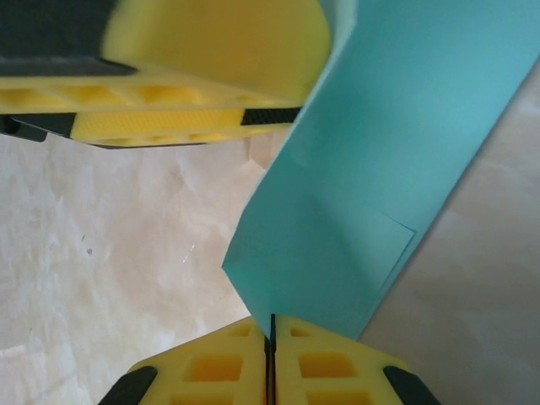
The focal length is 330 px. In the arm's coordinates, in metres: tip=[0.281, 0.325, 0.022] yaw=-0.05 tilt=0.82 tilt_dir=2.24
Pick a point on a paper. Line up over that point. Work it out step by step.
Paper: at (420, 76)
Spot straight below the gripper: (293, 324)
Offset right in the picture ≈ 0.043 m
Offset up in the picture ≈ 0.065 m
Picture right, in the arm's axes = (cos(yaw), sin(yaw)) = (cos(-0.05), sin(-0.05)) = (0.999, -0.050)
Picture up, in the arm's axes = (-sin(yaw), cos(yaw)) = (0.050, 0.999)
Move = offset right * picture right + offset up * picture up = 0.043 * (0.999, -0.050) + 0.065 * (0.050, 0.999) = (0.046, 0.063) m
New position = tip + move = (0.281, 0.325) + (0.046, 0.063) = (0.327, 0.388) m
Length of the move = sqrt(0.046^2 + 0.063^2) = 0.078 m
Lined up before moving (within 0.02 m)? 0.078 >= 0.02, so no
